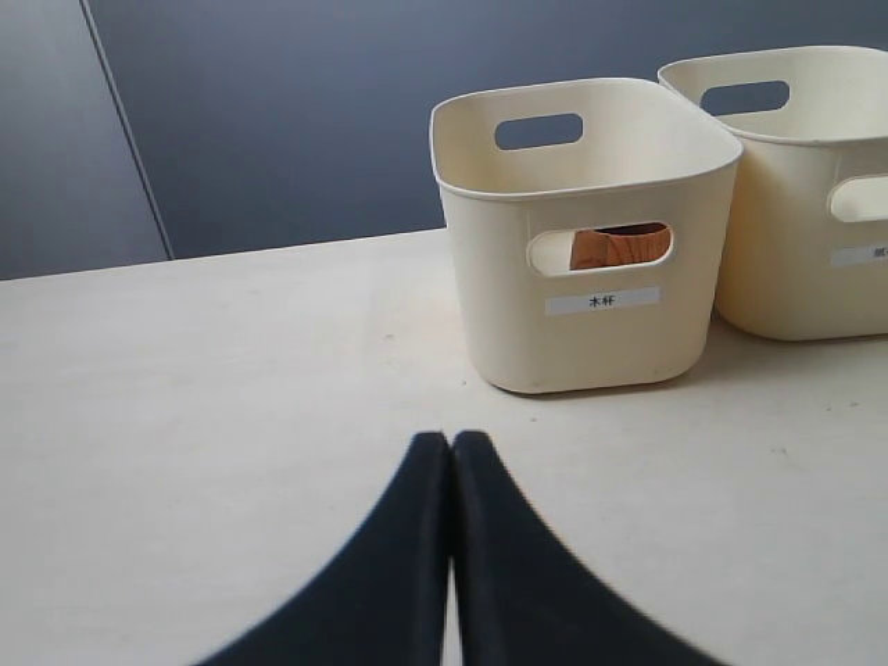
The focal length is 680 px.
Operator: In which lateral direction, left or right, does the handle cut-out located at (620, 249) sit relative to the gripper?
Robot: right
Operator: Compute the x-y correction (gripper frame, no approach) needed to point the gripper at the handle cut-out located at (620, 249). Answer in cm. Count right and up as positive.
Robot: (13.4, -7.1)
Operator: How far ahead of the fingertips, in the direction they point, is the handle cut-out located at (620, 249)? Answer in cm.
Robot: 39.6
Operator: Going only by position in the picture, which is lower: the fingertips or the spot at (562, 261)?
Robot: the fingertips
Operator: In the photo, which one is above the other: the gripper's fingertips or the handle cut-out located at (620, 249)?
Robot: the handle cut-out located at (620, 249)
